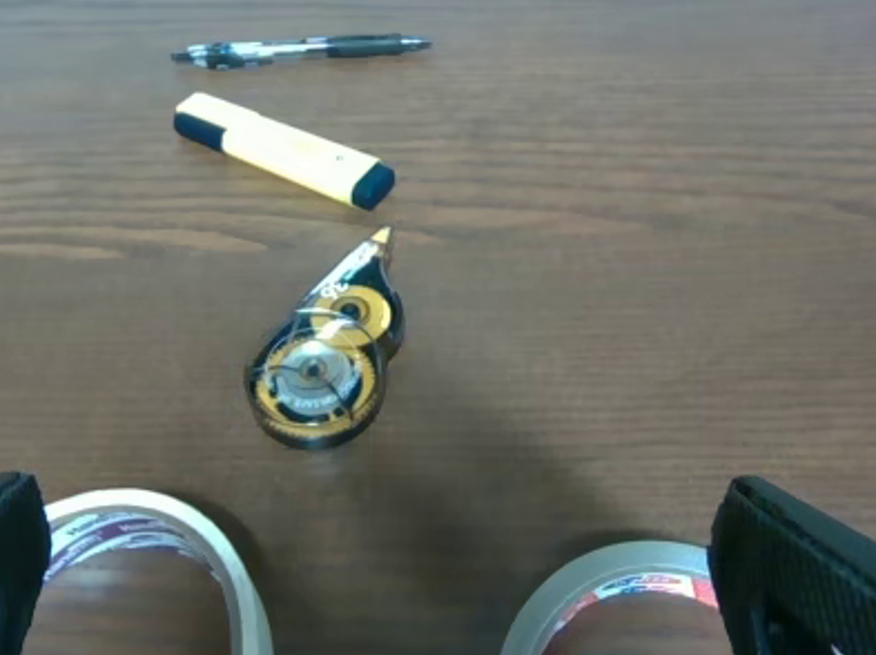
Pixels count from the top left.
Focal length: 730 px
If air were blown at the tape roll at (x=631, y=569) from the photo's middle outward, which way would the tape roll be pushed, right or left? Answer in JSON. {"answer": "right"}
To tow the tape roll toward the nearer side edge of the picture, do you pull it right? Answer in JSON. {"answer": "yes"}
